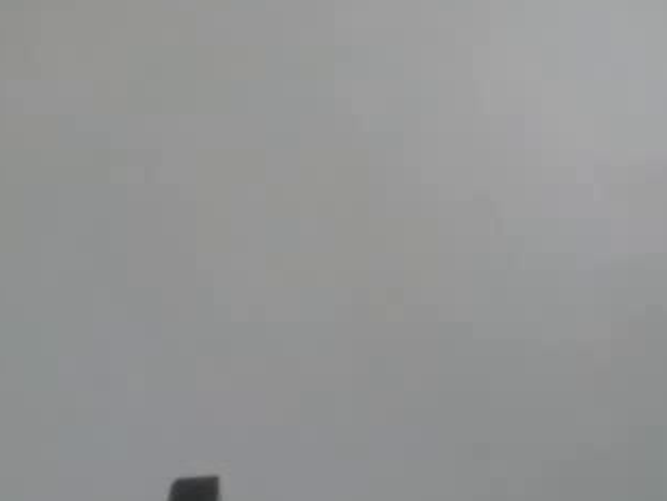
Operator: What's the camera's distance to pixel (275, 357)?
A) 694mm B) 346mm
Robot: B
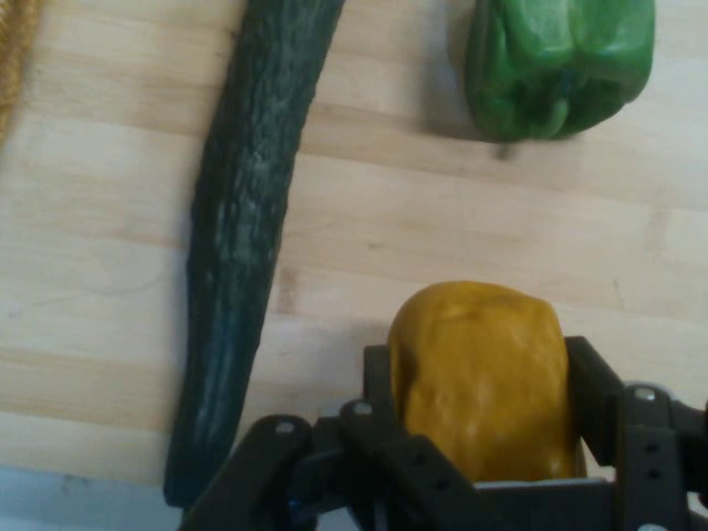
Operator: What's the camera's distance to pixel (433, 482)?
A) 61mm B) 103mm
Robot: B
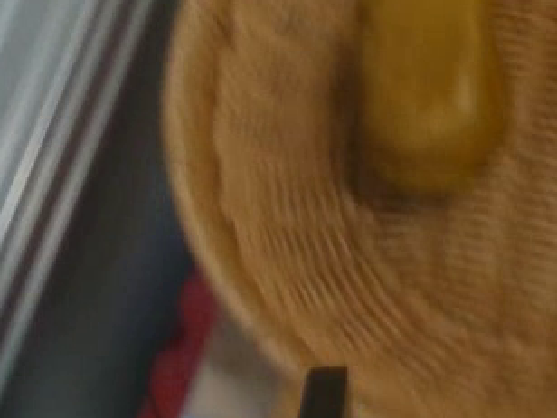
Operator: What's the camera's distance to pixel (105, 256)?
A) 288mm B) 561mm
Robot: B
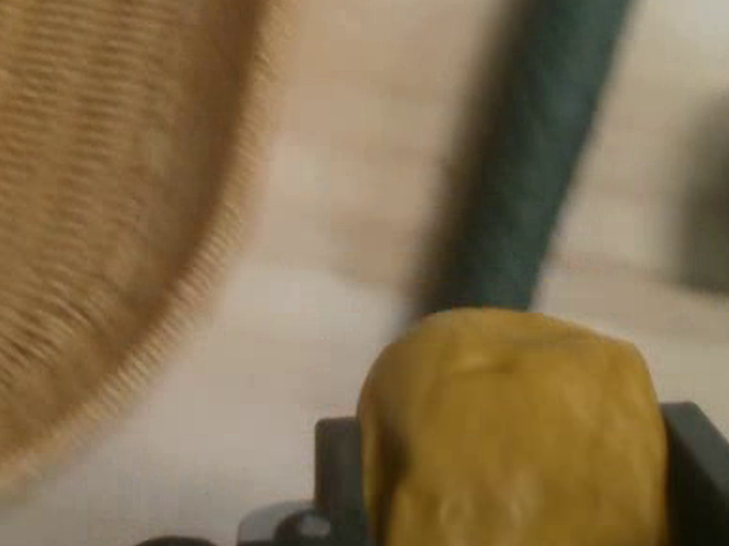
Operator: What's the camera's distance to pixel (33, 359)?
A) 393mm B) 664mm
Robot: A
